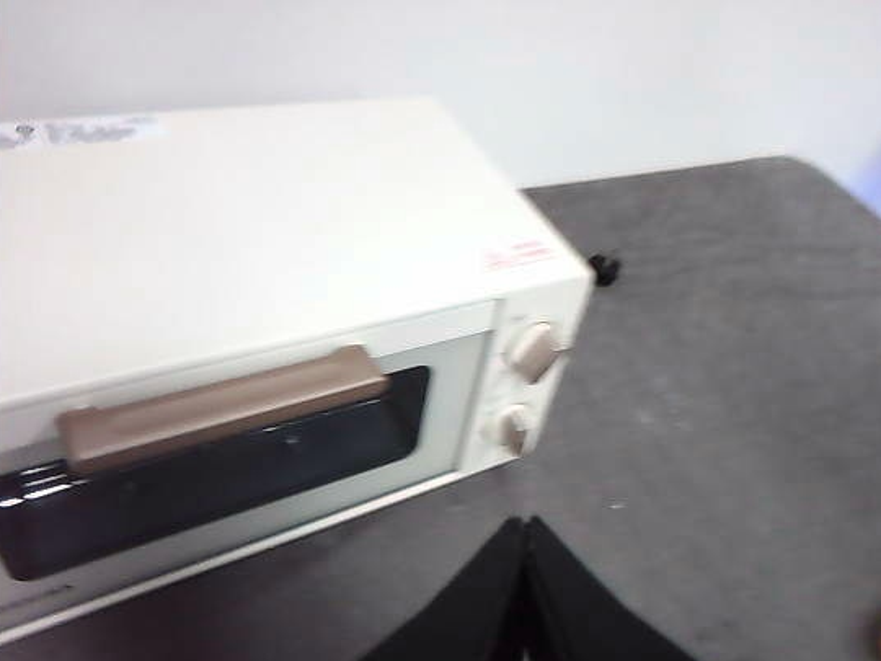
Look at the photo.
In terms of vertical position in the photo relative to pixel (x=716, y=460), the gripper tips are further down.
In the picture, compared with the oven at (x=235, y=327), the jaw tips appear lower.
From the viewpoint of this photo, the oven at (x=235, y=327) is 0.34 m away.
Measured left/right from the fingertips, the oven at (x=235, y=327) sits 0.13 m to the left.
